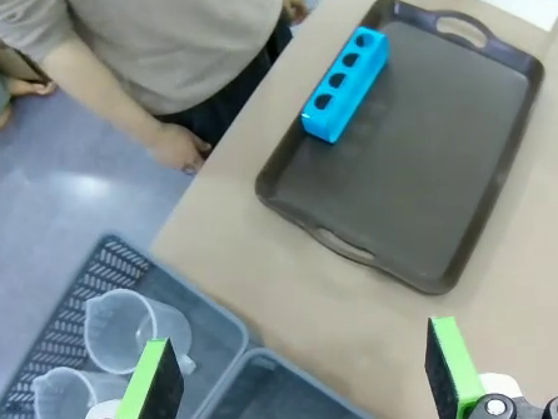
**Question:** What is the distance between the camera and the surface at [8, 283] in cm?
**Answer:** 174.6 cm

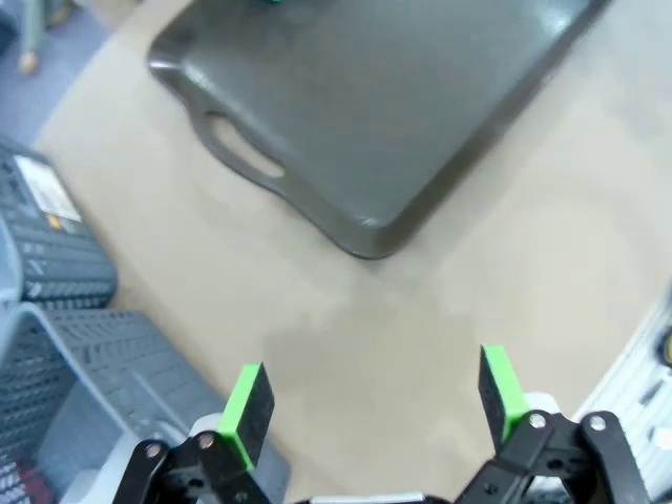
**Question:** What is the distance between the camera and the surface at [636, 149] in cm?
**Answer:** 26.4 cm

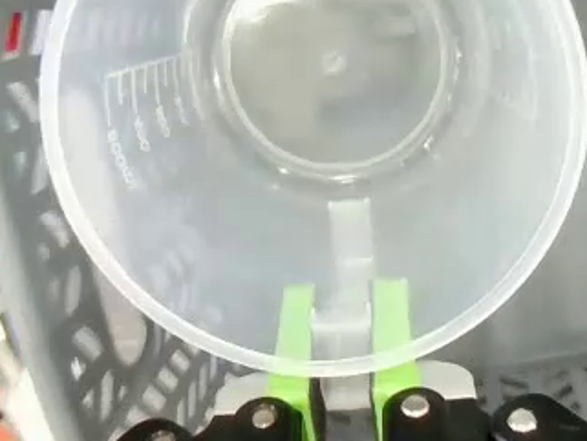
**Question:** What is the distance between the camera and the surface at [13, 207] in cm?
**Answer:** 14.9 cm

